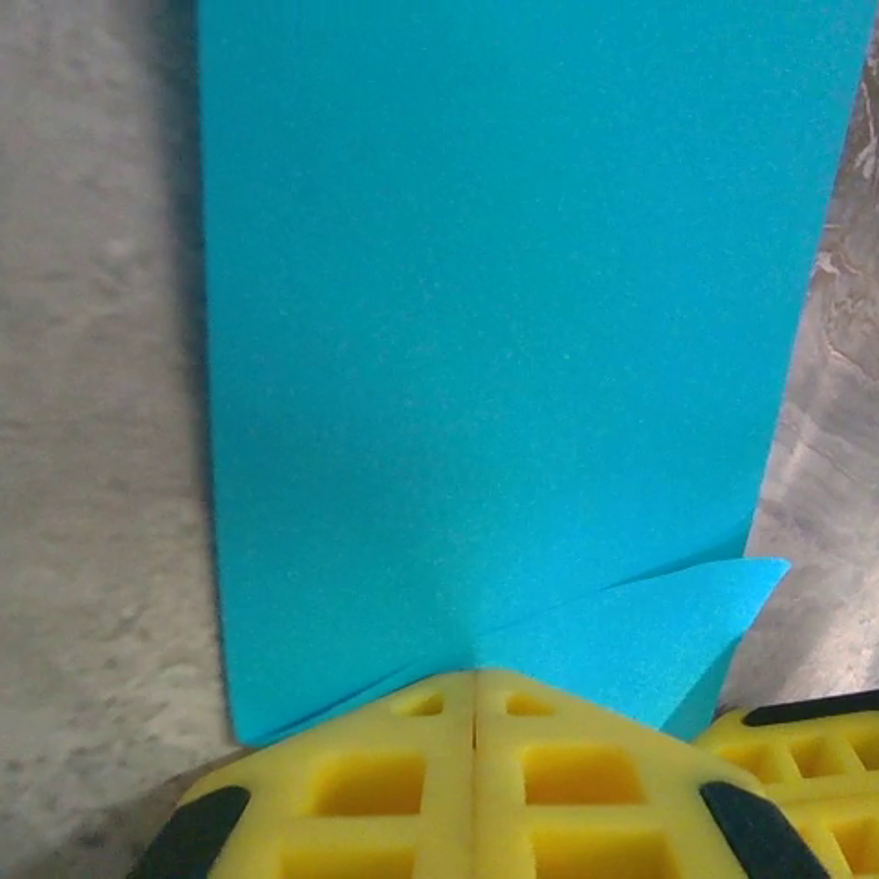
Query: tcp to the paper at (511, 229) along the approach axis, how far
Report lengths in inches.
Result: 0.5 inches
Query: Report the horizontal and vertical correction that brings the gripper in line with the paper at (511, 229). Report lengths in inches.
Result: right by 0.2 inches, up by 2.3 inches
